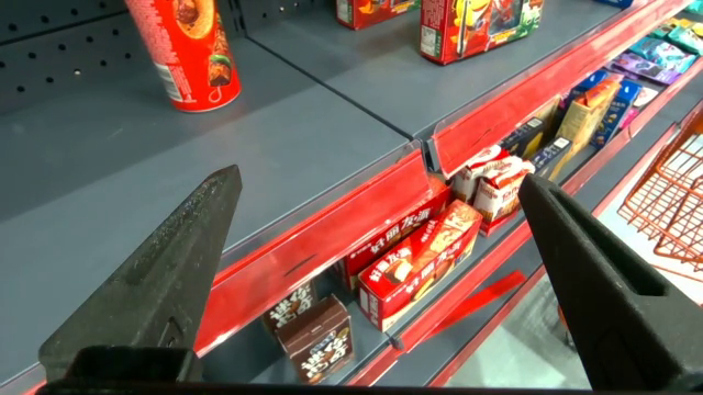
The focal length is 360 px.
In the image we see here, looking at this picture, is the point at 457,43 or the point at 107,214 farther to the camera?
the point at 457,43

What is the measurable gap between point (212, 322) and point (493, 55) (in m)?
0.36

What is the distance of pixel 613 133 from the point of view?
824 millimetres

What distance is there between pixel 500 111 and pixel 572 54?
5.31 inches

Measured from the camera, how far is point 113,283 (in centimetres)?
7.8

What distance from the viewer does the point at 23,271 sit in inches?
8.92

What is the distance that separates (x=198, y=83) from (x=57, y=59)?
16.0 cm

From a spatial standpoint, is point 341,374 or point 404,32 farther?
point 341,374

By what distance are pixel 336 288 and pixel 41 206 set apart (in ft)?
1.53

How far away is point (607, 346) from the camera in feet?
0.27

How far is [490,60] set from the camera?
0.37m

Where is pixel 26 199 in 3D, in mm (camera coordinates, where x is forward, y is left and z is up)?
(271, 236, 5)

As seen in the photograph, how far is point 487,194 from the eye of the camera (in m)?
0.65

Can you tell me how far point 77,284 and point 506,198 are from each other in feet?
2.09

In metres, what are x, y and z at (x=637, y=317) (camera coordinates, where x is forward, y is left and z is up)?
(0.075, -0.060, -0.023)

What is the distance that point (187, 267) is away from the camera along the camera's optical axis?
88 millimetres

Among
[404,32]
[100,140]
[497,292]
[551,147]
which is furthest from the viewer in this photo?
[497,292]

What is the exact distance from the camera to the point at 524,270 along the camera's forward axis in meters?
1.08

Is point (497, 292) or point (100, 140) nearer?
point (100, 140)

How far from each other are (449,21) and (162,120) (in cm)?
27.9

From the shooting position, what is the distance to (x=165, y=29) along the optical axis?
0.27 m

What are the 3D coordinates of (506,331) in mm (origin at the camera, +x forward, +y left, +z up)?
(1065, -467, -370)

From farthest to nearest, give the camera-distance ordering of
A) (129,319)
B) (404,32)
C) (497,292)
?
1. (497,292)
2. (404,32)
3. (129,319)
